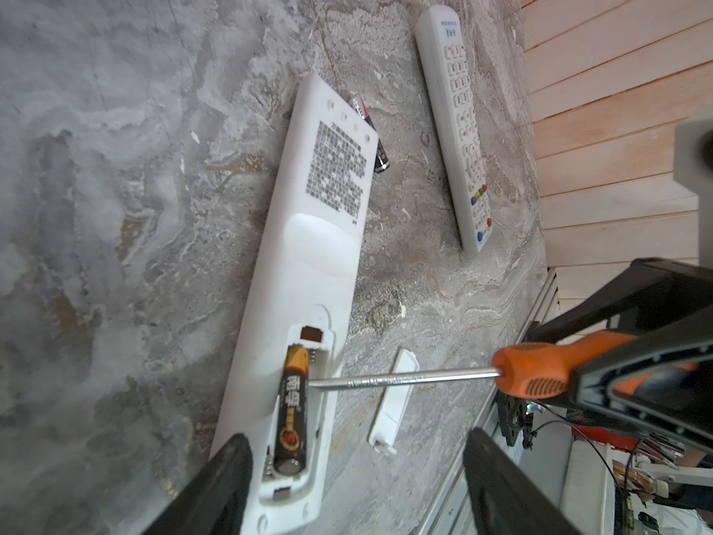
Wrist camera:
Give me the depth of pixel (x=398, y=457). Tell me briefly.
Pixel (x=398, y=457) sits about 198 mm away.
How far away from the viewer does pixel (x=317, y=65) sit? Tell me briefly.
It's 162 mm away.
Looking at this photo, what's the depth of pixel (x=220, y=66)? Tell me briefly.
Roughly 123 mm.
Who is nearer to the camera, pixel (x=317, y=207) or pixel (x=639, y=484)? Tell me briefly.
Pixel (x=317, y=207), by the look of it.
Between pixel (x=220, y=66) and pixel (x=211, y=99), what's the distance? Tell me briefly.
That's roughly 15 mm.
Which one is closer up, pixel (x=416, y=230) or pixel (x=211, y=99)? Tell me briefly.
Pixel (x=211, y=99) is in front.
